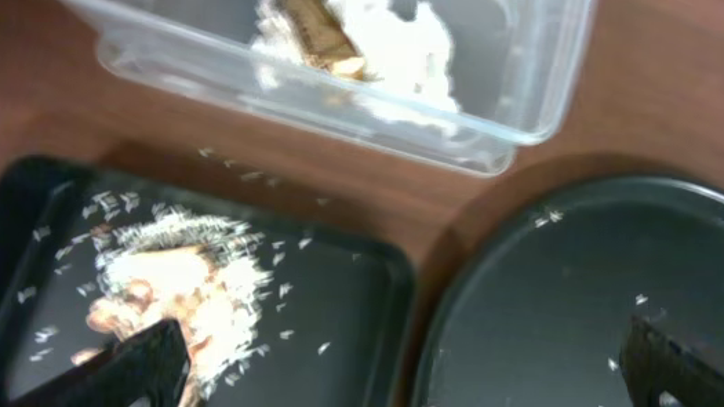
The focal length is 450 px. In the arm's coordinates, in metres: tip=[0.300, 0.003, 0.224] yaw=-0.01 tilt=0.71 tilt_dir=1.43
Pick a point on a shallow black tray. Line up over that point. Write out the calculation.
Shallow black tray: pixel (367, 306)
Where the gripper would land: (368, 308)
Error right in the image ≈ -0.001 m
Error up in the image ≈ 0.001 m
Image right, in the arm's axes = (cos(yaw), sin(yaw)) = (cos(-0.01), sin(-0.01)) = (1.000, -0.010)
Image up, in the arm's axes = (-sin(yaw), cos(yaw)) = (0.010, 1.000)
Move = error right · image right + error up · image up = -0.001 · (1.000, -0.010) + 0.001 · (0.010, 1.000) = (-0.001, 0.001) m
New position = tip + move = (0.300, 0.003) + (-0.001, 0.001) = (0.299, 0.004) m
Length of the move = √((-0.001)² + 0.001²) = 0.001 m
Lined up before moving (within 0.02 m)? 0.001 < 0.02, so yes
